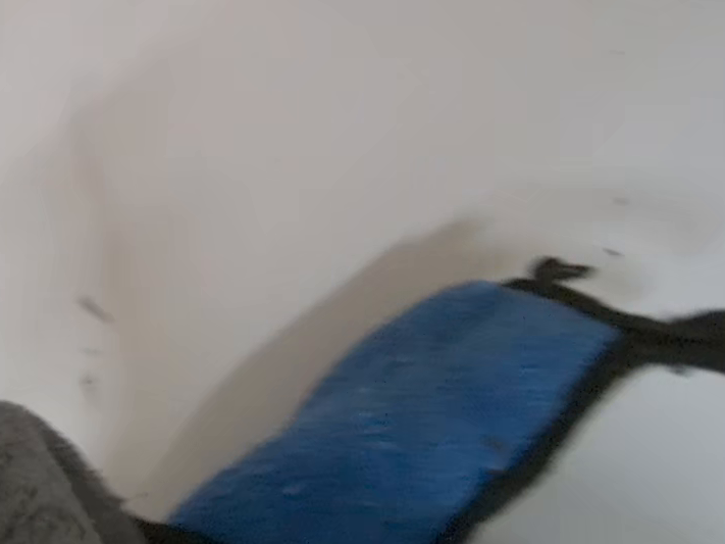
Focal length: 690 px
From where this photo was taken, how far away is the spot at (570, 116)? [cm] 24 cm
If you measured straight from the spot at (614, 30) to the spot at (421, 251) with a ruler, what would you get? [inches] 4 in
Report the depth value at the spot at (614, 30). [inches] 10 in
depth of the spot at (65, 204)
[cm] 22 cm
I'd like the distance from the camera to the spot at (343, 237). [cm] 23 cm
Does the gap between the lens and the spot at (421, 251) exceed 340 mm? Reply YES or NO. NO
